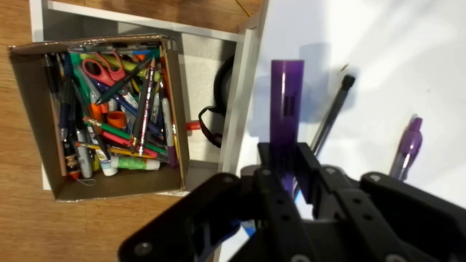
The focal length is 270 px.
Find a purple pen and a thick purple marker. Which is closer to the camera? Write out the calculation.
Purple pen: pixel (408, 149), depth ≈ 21.9 cm
Thick purple marker: pixel (287, 94), depth ≈ 14.8 cm
Comparison: 14.8 < 21.9
Answer: thick purple marker
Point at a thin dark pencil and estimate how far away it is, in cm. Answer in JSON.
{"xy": [332, 112], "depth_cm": 20.8}
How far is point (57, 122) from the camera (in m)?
0.418
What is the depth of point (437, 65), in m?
0.208
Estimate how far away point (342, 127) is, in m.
0.220
